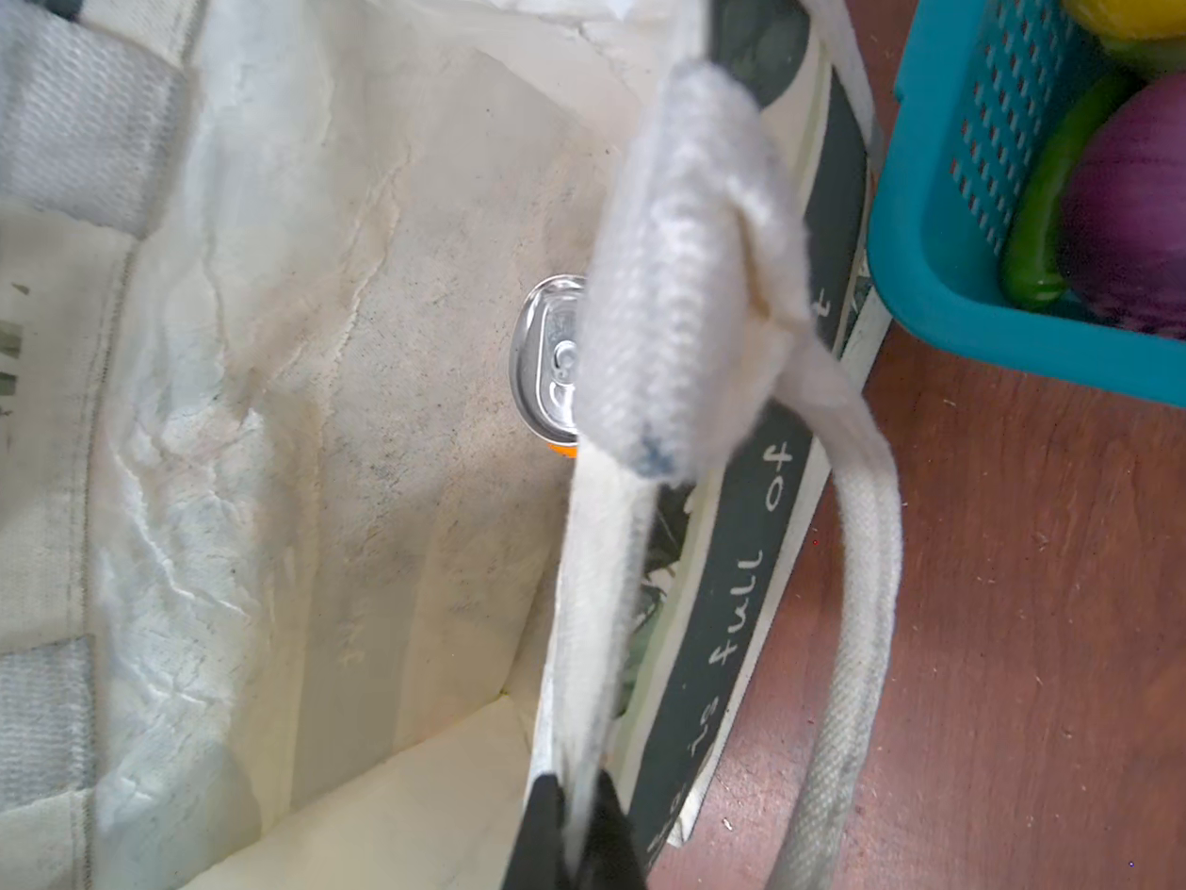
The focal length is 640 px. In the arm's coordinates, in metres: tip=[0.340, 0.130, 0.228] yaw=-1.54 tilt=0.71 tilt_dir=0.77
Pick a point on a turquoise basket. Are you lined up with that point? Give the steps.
Turquoise basket: pixel (999, 61)
Going straight down, the gripper lands at: (644, 731)
Offset right in the picture ≈ 0.070 m
Offset up in the picture ≈ 0.161 m
Picture right, in the arm's axes = (cos(yaw), sin(yaw)) = (cos(-1.54), sin(-1.54)) = (0.031, -1.000)
Picture up, in the arm's axes = (-sin(yaw), cos(yaw)) = (1.000, 0.031)
Move = offset right × picture right + offset up × picture up = 0.070 × (0.031, -1.000) + 0.161 × (1.000, 0.031) = (0.163, -0.065) m
Target = tip + move = (0.340, 0.130) + (0.163, -0.065) = (0.503, 0.065) m
Distance to move = √(0.163² + (-0.065)²) = 0.175 m
Lined up (within 0.02 m)? 0.175 ≥ 0.02, so no
